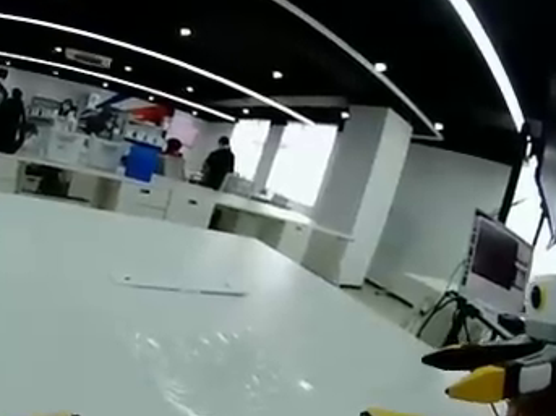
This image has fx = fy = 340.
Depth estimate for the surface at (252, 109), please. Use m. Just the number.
6.00

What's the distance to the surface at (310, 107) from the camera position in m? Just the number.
5.69

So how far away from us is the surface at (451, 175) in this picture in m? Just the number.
4.64

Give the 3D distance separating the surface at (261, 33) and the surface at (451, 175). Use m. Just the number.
3.25

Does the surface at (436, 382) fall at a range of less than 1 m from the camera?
yes

